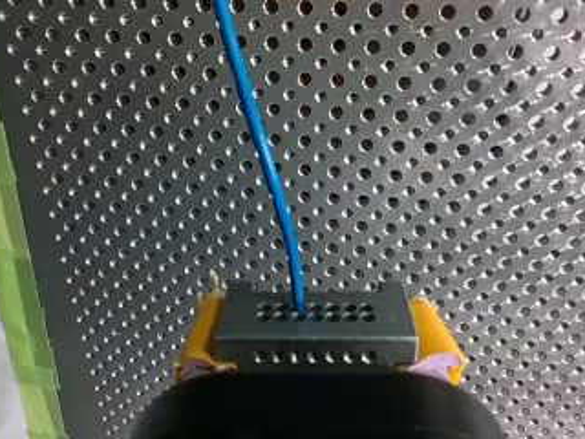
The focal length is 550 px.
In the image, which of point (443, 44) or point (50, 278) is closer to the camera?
point (443, 44)

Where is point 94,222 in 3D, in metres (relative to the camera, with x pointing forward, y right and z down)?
(0.418, -0.149, 0.002)

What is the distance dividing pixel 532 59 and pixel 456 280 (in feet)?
0.514

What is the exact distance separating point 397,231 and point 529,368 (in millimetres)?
157

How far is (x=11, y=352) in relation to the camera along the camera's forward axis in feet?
1.656

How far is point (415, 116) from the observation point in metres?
0.339

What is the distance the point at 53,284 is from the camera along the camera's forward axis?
1.496 feet

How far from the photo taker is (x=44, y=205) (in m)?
0.419

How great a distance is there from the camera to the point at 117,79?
1.184 feet

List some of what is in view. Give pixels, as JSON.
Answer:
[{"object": "connector", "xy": [315, 322]}]

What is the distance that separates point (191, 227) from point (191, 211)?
0.045 feet

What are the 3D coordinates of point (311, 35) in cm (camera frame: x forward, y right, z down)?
(32.7, 1.1, -10.8)

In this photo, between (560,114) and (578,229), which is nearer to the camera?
(560,114)

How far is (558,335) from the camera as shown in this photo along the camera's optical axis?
0.399 m

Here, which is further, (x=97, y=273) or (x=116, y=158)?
(x=97, y=273)

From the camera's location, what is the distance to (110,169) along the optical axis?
394mm

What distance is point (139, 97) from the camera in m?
0.364

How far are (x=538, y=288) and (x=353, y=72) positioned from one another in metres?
0.200
